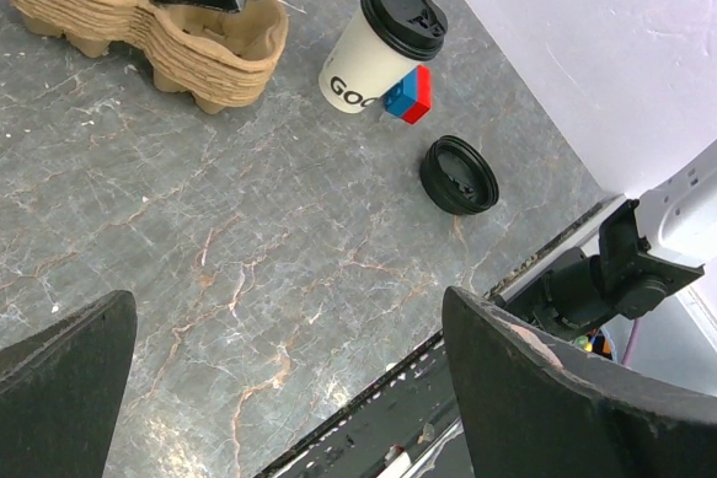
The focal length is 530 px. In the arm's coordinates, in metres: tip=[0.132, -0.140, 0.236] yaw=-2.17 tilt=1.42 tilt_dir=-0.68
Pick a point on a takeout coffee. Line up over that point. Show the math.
Takeout coffee: pixel (379, 43)
Spot straight below the gripper: (118, 430)
Error right in the picture ≈ 0.159 m
Error up in the picture ≈ 0.327 m
Picture right, in the arm's axes = (cos(yaw), sin(yaw)) = (cos(-2.17), sin(-2.17)) = (-0.564, -0.826)
Picture up, in the arm's axes = (-sin(yaw), cos(yaw)) = (0.826, -0.564)
Move = error right × picture right + error up × picture up = 0.159 × (-0.564, -0.826) + 0.327 × (0.826, -0.564) = (0.180, -0.316) m
Target = tip + move = (0.132, -0.140) + (0.180, -0.316) = (0.312, -0.456) m
Distance to move = √(0.180² + (-0.316)²) = 0.364 m
Lined up already (within 0.02 m)? 0.364 ≥ 0.02, so no
